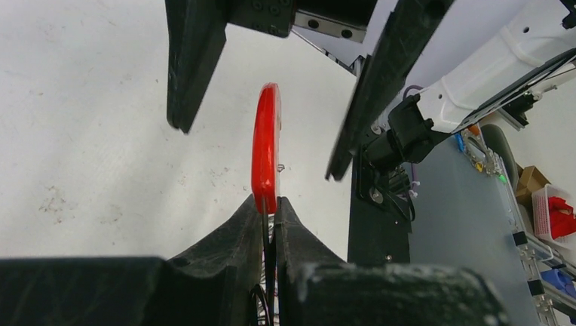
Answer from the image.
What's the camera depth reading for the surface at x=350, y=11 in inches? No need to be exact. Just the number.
7
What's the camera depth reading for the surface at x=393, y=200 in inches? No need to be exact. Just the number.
23
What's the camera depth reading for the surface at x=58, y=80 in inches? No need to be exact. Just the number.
14
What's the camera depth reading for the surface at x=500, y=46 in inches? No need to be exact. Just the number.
16
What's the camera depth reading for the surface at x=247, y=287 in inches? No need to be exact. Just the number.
3
